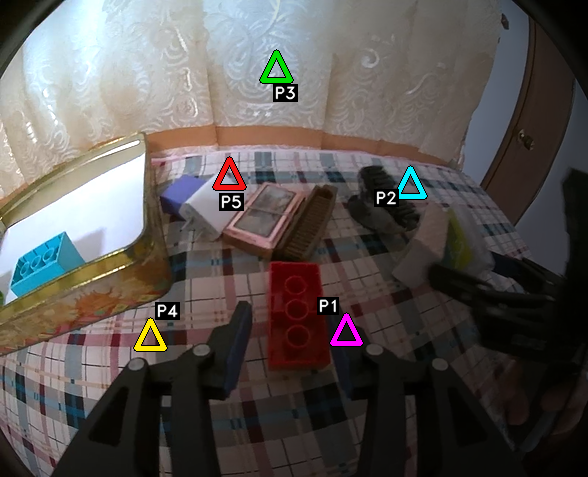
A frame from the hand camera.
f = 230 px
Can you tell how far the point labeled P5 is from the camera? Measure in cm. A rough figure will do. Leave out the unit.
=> 23
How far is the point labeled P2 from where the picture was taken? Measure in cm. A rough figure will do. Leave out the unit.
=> 29
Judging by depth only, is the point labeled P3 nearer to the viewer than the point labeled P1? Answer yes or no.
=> no
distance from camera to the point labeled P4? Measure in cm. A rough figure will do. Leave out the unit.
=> 12
